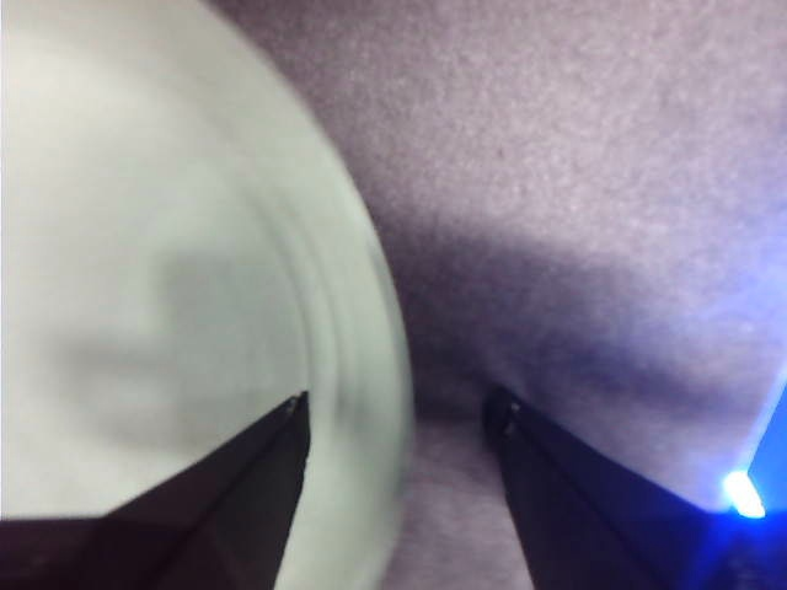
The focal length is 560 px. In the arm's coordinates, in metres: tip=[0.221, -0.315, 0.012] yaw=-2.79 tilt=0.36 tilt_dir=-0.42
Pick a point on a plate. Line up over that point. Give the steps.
Plate: at (160, 271)
Where the gripper would land: (402, 408)
Error right in the image ≈ -0.059 m
Error up in the image ≈ 0.032 m
Image right, in the arm's axes = (cos(yaw), sin(yaw)) = (cos(-2.79), sin(-2.79)) = (-0.939, -0.344)
Image up, in the arm's axes = (-sin(yaw), cos(yaw)) = (0.344, -0.939)
Move = error right × image right + error up × image up = -0.059 × (-0.939, -0.344) + 0.032 × (0.344, -0.939) = (0.066, -0.010) m
Goal = tip + move = (0.221, -0.315) + (0.066, -0.010) = (0.287, -0.325) m
Length of the move = √(0.066² + (-0.010)²) = 0.067 m
Lined up already (within 0.02 m)? 0.067 ≥ 0.02, so no
